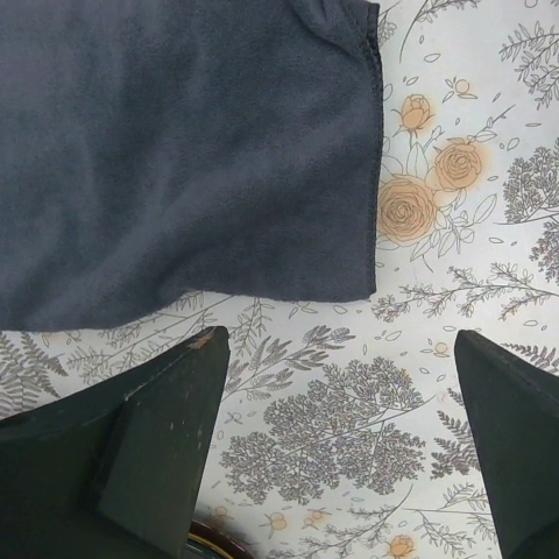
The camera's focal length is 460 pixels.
what sideways move puts the gripper in line with the navy cloth at pixel x=168, y=151? Roughly is fine. Write numbers in words.
left: one hundred two millimetres
How far ahead of the fingertips is the navy cloth at pixel x=168, y=151, measured along the gripper's pointing direction? Roughly is fine. Write numbers in words.
one hundred forty-five millimetres
